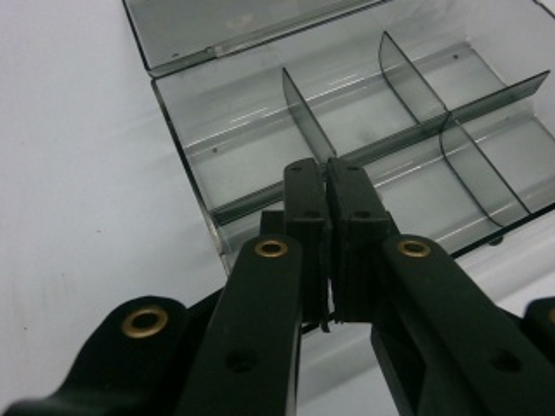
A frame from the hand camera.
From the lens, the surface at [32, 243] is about 7.2 in away.
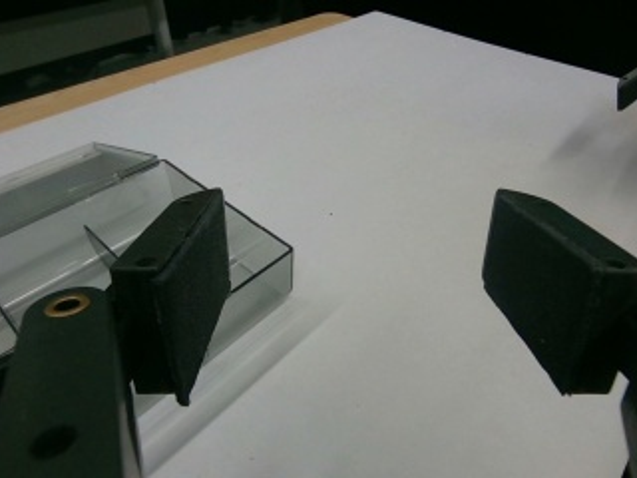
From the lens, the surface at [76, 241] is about 10.6 in away.
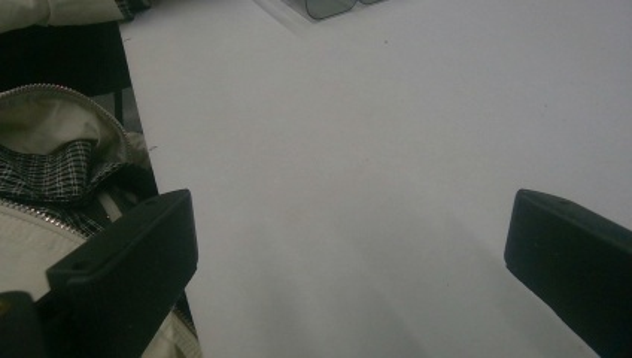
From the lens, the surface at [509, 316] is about 5.1 in away.
